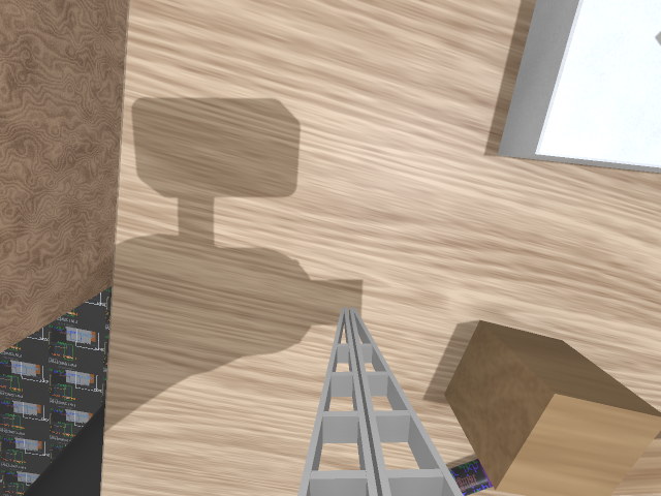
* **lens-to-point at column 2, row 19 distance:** 308 millimetres.
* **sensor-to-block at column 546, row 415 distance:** 107 millimetres.
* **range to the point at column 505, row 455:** 117 millimetres.
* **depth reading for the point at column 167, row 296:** 142 millimetres.
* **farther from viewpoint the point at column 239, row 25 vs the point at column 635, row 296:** The point at column 635, row 296.
